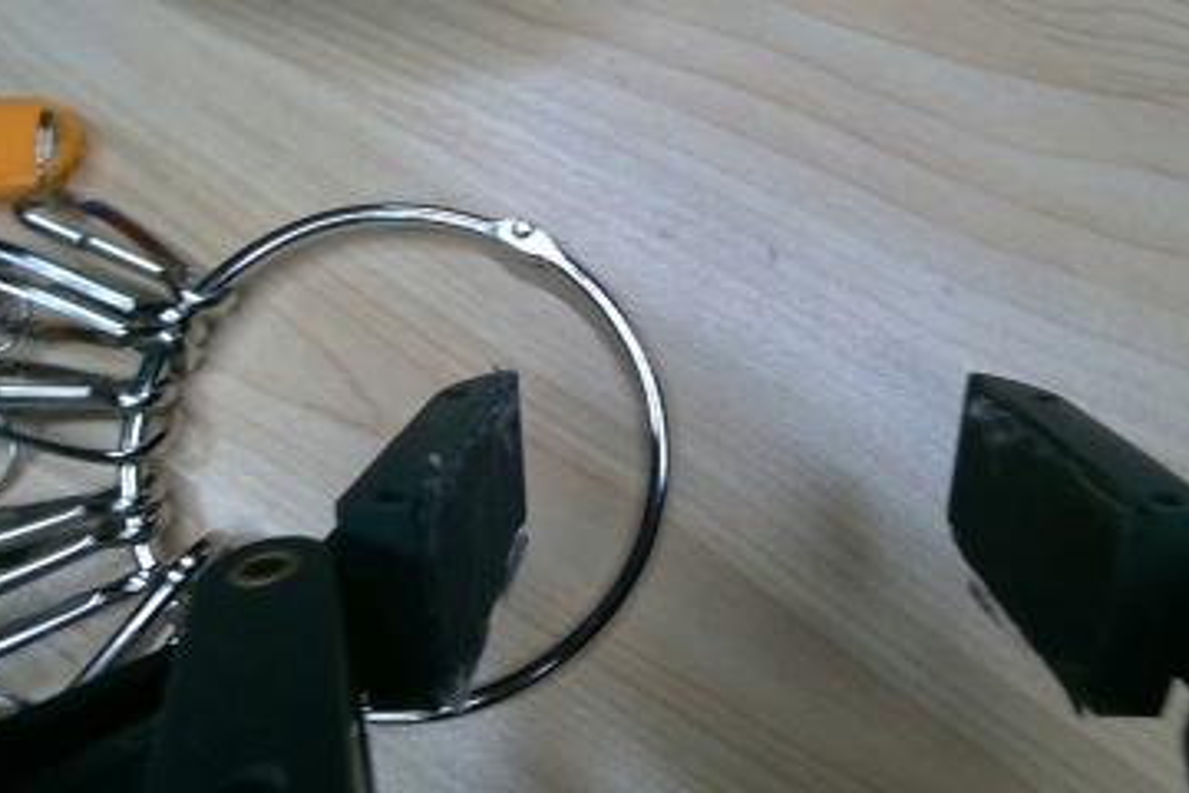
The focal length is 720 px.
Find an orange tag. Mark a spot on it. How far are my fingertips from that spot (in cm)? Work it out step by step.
Where the fingertips would meet: pixel (736, 437), depth: about 11.2 cm
Orange tag: pixel (24, 140), depth: about 12.9 cm
Ahead = object depth - fingertip depth = 12.9 - 11.2 = 1.7 cm
Right of the fingertips: about -12.7 cm
Down from the fingertips: about -5.3 cm
Distance = sqrt(ahead^2 + right^2 + down^2) = sqrt(1.7^2 + (-12.7)^2 + (-5.3)^2) = 13.9 cm
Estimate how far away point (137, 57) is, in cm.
13.9
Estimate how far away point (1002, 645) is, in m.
0.121
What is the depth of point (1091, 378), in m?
0.133
